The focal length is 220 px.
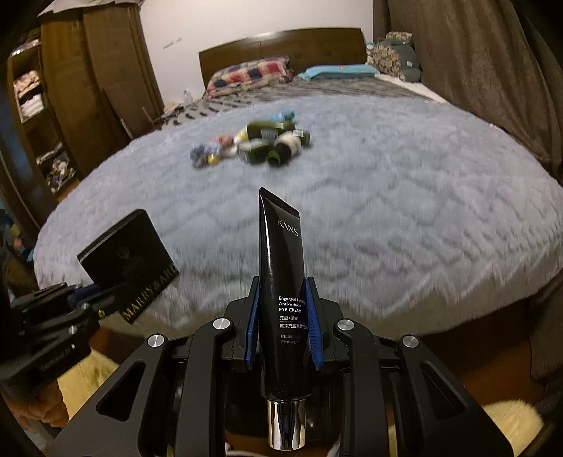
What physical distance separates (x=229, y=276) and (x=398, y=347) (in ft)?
0.538

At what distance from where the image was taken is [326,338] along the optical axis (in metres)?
0.074

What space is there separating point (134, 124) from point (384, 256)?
1.897 m

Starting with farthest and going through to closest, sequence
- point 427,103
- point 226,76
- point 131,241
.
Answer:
point 226,76 → point 427,103 → point 131,241

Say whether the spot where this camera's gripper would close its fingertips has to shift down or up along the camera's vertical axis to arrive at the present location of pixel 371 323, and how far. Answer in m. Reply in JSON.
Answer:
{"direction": "down", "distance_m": 0.049}

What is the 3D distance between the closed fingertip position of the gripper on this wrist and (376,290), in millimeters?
97

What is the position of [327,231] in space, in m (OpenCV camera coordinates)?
(0.042, -0.001, 0.196)

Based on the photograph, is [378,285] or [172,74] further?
[172,74]

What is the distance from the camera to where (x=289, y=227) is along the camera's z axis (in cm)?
12.4

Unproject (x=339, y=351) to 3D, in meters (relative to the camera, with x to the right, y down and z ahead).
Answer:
(0.021, 0.043, 0.068)

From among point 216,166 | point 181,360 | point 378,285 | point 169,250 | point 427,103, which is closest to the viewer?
point 181,360

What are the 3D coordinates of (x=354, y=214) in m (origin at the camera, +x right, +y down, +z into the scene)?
(0.070, -0.016, 0.200)

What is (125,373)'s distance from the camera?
0.048m

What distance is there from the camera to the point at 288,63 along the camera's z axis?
55.77 inches

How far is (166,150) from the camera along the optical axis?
19.66 inches

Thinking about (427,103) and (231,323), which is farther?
(427,103)

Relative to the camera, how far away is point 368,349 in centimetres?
6.3

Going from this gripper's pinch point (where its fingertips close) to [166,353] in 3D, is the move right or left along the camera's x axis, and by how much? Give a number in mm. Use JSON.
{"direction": "left", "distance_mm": 42}

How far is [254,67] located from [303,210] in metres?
1.557

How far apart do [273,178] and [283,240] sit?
16.5 cm

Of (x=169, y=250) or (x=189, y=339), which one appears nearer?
(x=189, y=339)

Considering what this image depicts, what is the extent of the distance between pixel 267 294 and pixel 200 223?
164 mm

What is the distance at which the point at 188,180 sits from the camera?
32.6 centimetres

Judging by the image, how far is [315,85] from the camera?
1003mm

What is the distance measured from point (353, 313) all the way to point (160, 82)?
8.136 ft

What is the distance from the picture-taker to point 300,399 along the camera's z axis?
0.075m

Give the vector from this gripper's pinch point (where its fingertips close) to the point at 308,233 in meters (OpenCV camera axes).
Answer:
(0.023, -0.035, 0.069)
